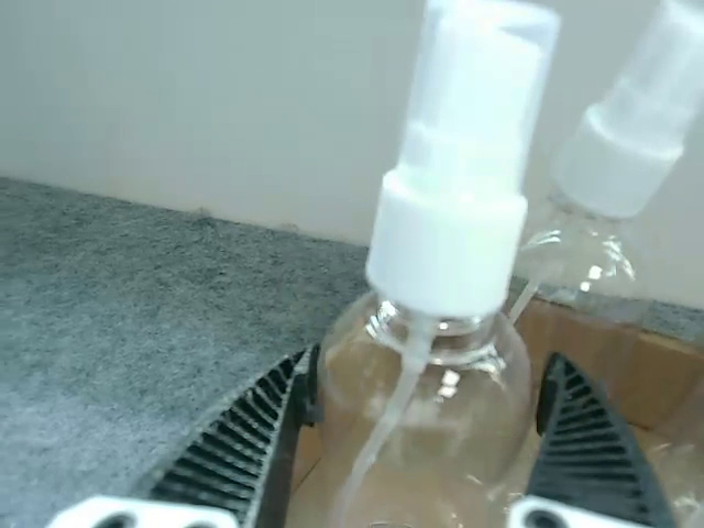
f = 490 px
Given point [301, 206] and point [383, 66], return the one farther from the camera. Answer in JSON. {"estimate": "point [301, 206]"}
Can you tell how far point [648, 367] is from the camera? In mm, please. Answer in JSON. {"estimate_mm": 180}
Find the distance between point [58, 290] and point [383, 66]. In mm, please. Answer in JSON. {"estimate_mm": 206}
